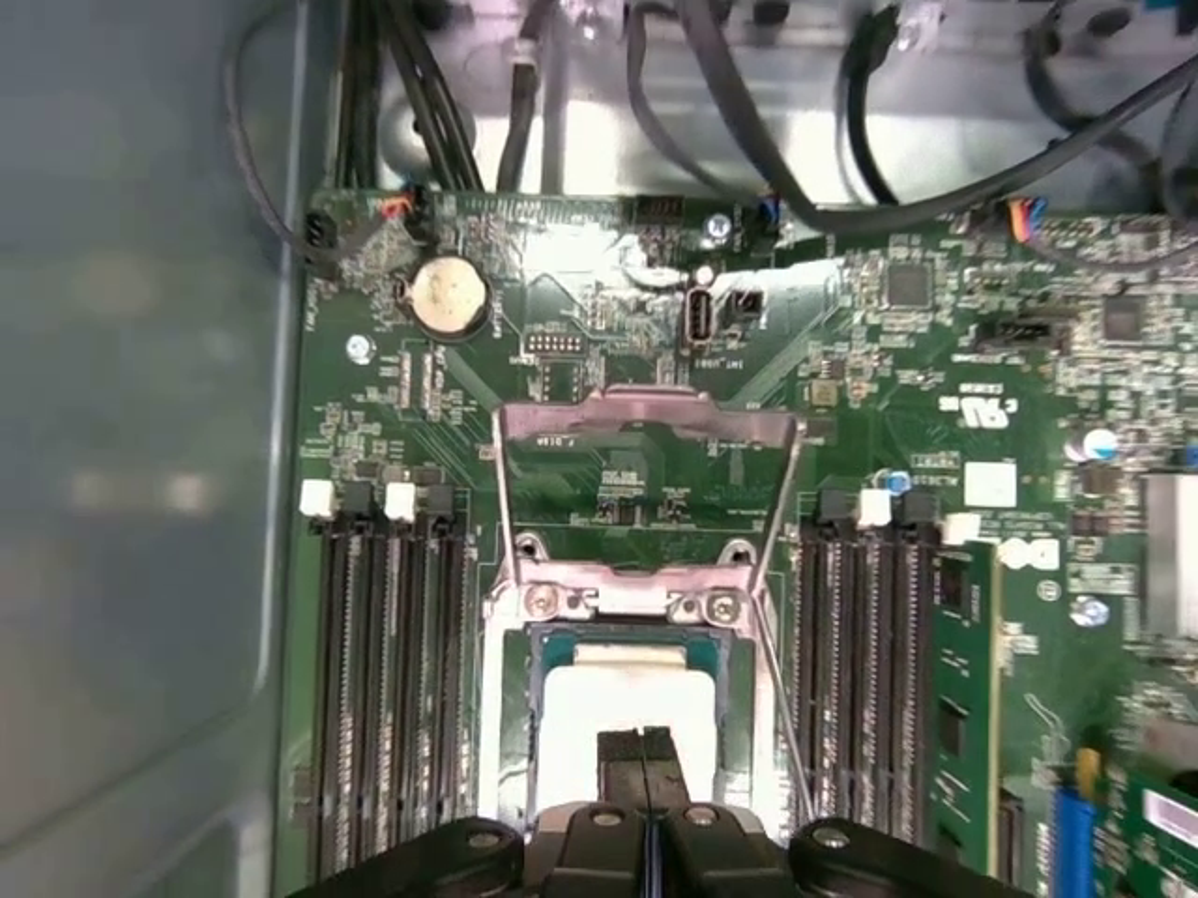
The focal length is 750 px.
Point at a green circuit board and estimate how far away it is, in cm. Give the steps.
Pixel: (946, 365)
Endpoints: (295, 541), (1141, 562)
Apparent size = sqrt((1141 - 295)**2 + (562 - 541)**2) = 846 px
Real size ~ 22.3 cm
Distance from the camera = focal length * real size / apparent size = 750 * 22.3 / 846 = 19.8 cm
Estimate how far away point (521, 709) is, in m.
0.191
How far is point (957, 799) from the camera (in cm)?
17.2
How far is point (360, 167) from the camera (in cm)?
21.6
